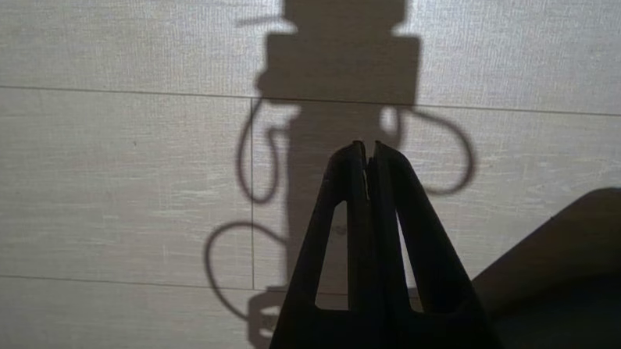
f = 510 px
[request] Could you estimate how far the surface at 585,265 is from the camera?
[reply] 49.1 cm
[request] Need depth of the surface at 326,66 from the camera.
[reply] 43.7 cm
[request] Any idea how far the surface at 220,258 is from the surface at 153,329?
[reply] 11.9 cm
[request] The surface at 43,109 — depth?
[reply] 46.2 cm
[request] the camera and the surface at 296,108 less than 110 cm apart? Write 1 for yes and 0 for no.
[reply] 1
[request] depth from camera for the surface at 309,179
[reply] 47.1 cm
